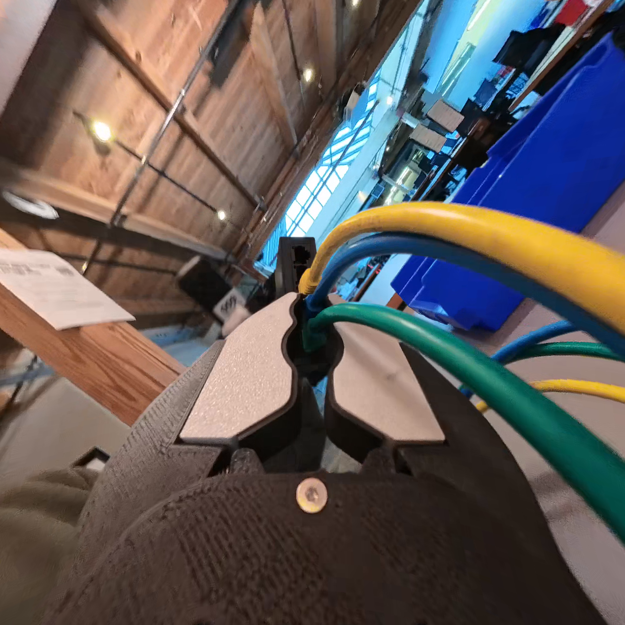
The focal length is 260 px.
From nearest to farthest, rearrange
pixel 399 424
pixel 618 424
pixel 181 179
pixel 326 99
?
pixel 399 424, pixel 618 424, pixel 181 179, pixel 326 99

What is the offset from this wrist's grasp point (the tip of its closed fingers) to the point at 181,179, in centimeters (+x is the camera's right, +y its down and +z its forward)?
(-172.2, -173.6, 330.2)

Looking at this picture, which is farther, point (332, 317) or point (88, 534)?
point (332, 317)

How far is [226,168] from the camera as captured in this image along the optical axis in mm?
3677

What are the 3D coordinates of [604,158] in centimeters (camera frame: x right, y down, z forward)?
(28.8, -15.2, 25.9)

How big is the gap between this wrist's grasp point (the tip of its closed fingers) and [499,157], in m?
0.504

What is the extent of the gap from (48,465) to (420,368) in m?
4.516

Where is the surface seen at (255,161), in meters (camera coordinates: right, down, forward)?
(-1.001, -2.622, 4.567)

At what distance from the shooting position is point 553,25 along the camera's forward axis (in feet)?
8.902

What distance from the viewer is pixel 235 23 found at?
234.4cm

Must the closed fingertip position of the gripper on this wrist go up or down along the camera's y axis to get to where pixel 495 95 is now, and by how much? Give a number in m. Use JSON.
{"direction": "up", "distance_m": 3.165}

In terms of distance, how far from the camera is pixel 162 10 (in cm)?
218.5

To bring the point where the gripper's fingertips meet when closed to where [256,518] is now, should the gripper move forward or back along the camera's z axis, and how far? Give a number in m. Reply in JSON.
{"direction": "back", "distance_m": 0.098}

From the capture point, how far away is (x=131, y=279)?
12.289 ft

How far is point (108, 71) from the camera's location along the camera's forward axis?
2.120m

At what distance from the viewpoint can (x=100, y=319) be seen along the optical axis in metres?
0.887

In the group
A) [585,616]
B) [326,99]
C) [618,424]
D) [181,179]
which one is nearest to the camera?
[585,616]

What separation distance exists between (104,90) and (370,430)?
332.4cm

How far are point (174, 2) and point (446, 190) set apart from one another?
4.279 meters

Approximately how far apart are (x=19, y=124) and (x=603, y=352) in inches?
123.92

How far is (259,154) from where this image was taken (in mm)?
4540

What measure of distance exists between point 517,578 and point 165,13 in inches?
141.73

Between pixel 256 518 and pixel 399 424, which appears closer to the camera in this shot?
pixel 256 518

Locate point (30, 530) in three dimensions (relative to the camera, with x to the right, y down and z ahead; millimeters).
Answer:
(-267, 206, 248)

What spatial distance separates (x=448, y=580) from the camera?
41 mm

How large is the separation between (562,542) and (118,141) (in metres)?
3.476

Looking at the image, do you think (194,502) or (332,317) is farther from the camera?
(332,317)
